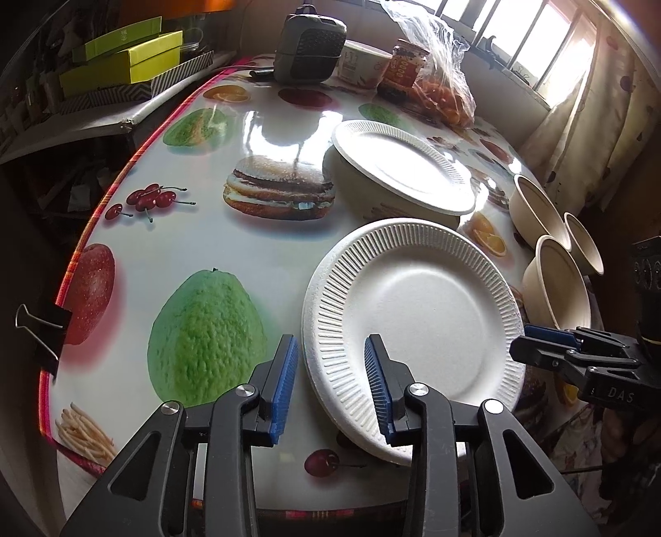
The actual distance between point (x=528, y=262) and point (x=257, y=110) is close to 40 cm.
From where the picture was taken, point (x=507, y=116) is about 56 cm away.
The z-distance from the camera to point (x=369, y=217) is 21 cm.
